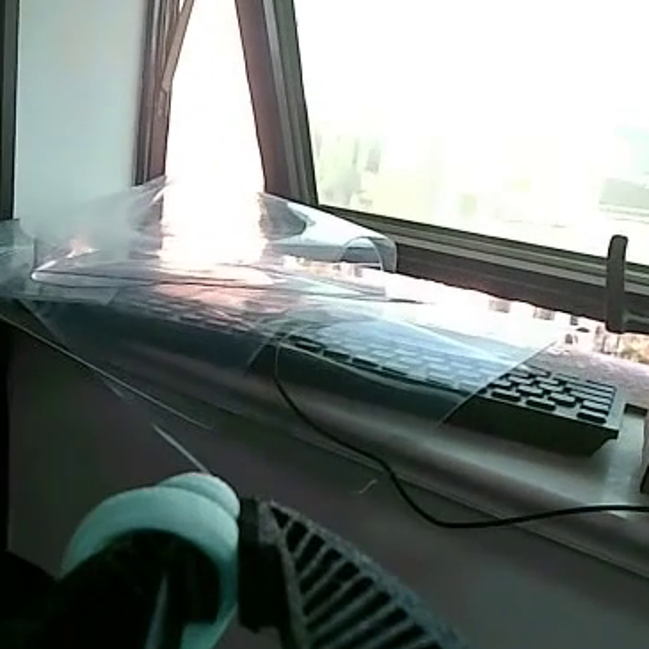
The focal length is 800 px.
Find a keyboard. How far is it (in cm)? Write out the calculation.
Pixel: (383, 363)
Edge pixels: (109, 304), (621, 418)
Size in pixels = √((621 − 109)² + (418 − 304)²) = 525 px
Actual size ≈ 32.3 cm
Distance = focal length × actual size ÷ size in pixels = 800 × 32.3 ÷ 525 = 49.2 cm
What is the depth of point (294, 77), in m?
0.886
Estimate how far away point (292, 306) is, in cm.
56.5
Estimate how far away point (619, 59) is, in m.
0.735
